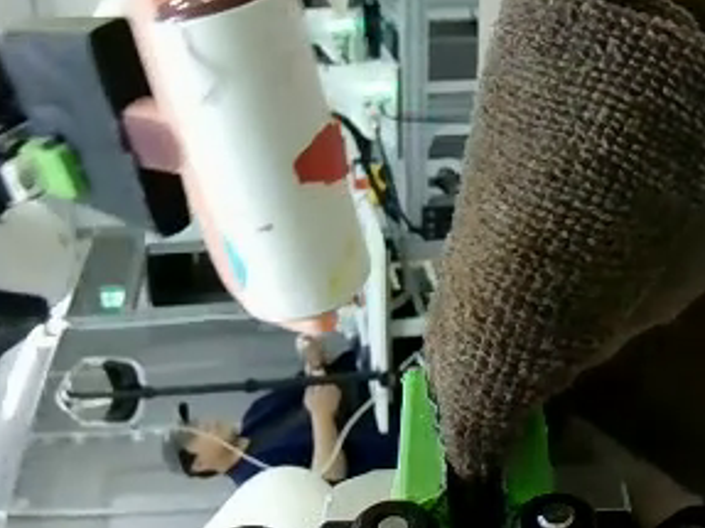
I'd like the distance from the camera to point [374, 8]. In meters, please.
It's roughly 2.188 m from the lens.
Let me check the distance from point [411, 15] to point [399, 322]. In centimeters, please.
About 82.3 cm apart.
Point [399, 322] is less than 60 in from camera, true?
No.
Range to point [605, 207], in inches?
About 4.2 in from the camera.
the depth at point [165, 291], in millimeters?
5370 mm, roughly.
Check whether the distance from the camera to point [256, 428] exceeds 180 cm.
Yes.
